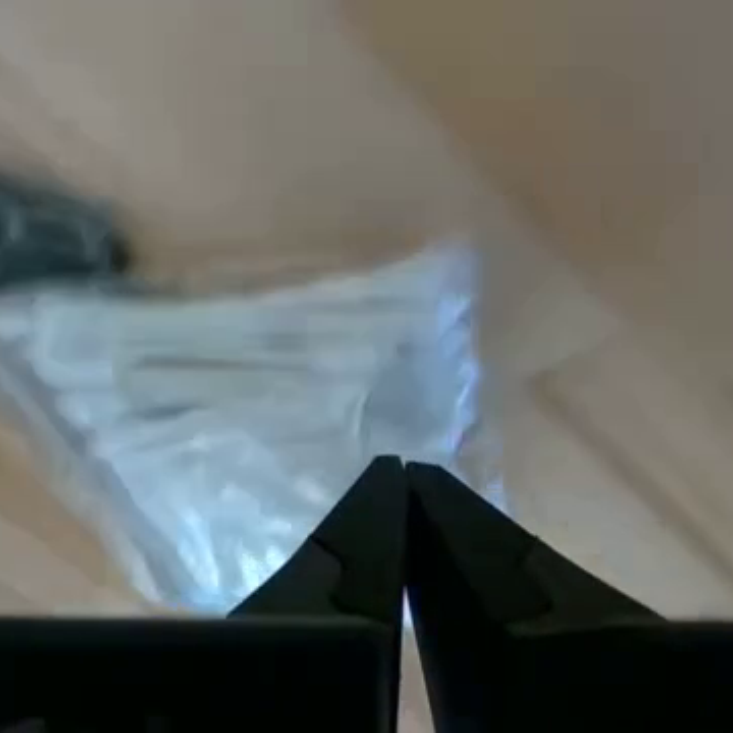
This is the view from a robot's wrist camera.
- Must the end effector translate rightward to align with the sachet at (x=241, y=416)? True or false?
- false
- What forward advance puts the fingertips level with the sachet at (x=241, y=416)? Give it in cm.
- 2.8 centimetres
